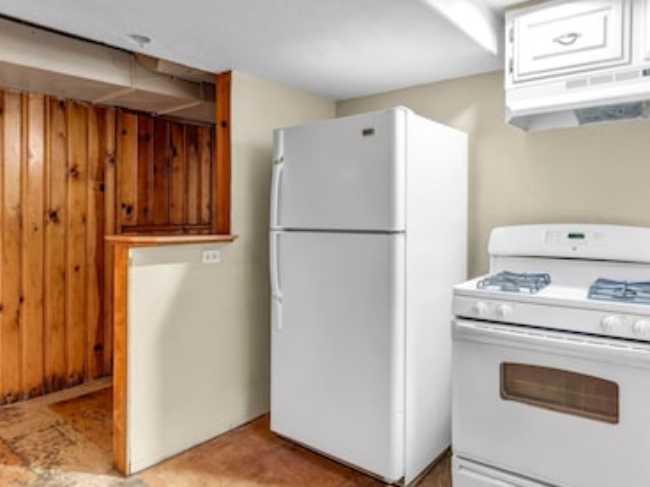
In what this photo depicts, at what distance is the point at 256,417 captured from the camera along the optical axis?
2.98m

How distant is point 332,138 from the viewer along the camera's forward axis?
91.4 inches

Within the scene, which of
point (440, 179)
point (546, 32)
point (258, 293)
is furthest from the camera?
point (258, 293)

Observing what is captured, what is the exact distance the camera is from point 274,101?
291 cm

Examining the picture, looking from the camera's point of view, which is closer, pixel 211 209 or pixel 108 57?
pixel 108 57

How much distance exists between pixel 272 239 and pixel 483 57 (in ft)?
4.66

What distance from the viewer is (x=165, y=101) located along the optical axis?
10.7 ft

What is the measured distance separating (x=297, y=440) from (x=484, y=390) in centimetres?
104

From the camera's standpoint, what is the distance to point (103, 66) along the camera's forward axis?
271cm

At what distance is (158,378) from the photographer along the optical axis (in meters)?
2.42

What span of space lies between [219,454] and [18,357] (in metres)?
1.57

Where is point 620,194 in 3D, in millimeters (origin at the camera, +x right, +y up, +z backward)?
(1366, 230, -2267)

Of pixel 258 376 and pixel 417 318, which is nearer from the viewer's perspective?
pixel 417 318

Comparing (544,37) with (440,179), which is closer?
(544,37)

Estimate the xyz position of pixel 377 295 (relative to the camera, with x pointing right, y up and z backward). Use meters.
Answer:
(0.23, -0.23, -2.20)

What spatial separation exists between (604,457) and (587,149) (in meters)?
1.37

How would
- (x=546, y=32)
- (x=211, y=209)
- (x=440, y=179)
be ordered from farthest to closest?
(x=211, y=209) > (x=440, y=179) > (x=546, y=32)

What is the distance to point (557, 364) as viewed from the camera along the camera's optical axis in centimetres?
185

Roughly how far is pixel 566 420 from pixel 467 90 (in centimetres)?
178

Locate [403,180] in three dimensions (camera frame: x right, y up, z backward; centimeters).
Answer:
(35, 28, -215)

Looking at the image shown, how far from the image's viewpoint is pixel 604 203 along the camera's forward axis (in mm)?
2313

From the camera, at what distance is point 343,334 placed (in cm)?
233

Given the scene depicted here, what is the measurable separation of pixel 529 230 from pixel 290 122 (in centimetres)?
154
